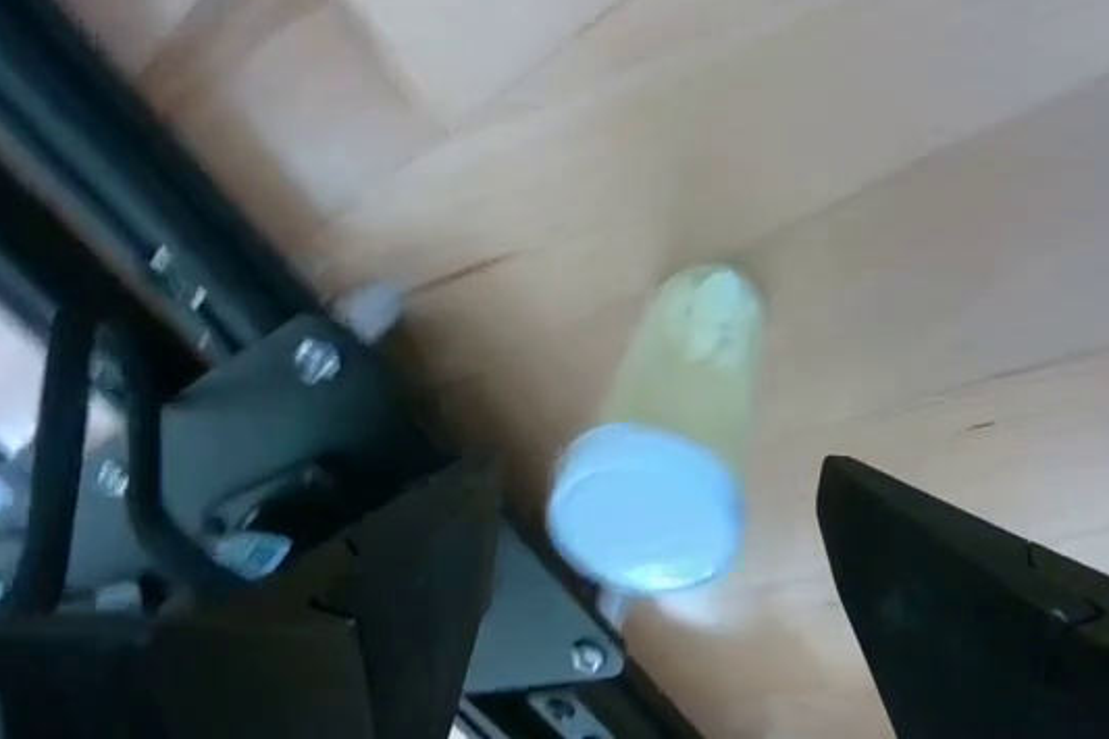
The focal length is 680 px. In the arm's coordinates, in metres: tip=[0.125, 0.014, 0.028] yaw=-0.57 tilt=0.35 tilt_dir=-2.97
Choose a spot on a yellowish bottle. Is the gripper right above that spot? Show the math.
Yellowish bottle: pixel (671, 459)
Where the gripper would land: (663, 487)
Error right in the image ~ 0.002 m
Error up in the image ~ 0.017 m
Image right, in the arm's axes = (cos(yaw), sin(yaw)) = (cos(-0.57), sin(-0.57)) = (0.842, -0.540)
Image up, in the arm's axes = (-sin(yaw), cos(yaw)) = (0.540, 0.842)
Move = error right * image right + error up * image up = 0.002 * (0.842, -0.540) + 0.017 * (0.540, 0.842) = (0.011, 0.013) m
Target = tip + move = (0.125, 0.014) + (0.011, 0.013) = (0.136, 0.027) m
Distance to move = sqrt(0.011**2 + 0.013**2) = 0.017 m
Lined up (within 0.02 m)? 0.017 < 0.02, so yes
